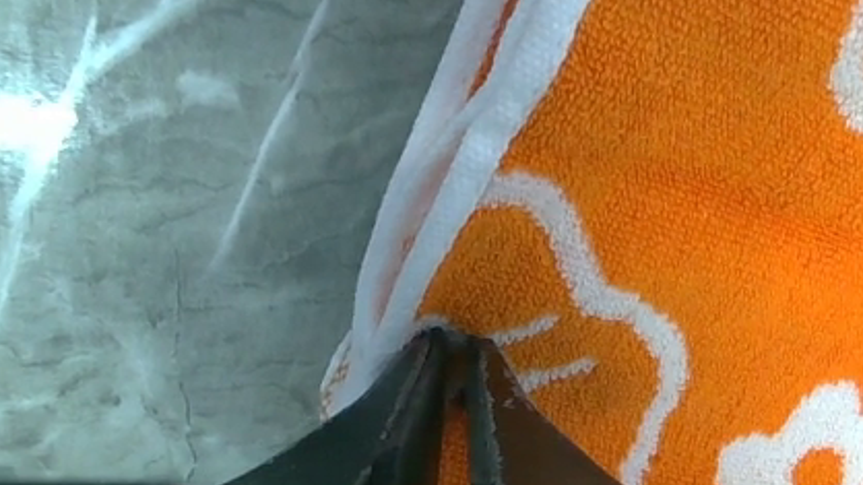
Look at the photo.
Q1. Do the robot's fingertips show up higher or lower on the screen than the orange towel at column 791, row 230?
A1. The robot's fingertips are lower in the photo.

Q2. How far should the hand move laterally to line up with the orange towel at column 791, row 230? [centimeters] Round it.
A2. Maybe 6 cm to the right.

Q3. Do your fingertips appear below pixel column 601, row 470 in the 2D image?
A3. No.

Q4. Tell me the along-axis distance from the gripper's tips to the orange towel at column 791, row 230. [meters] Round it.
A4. Close to 0.02 m.

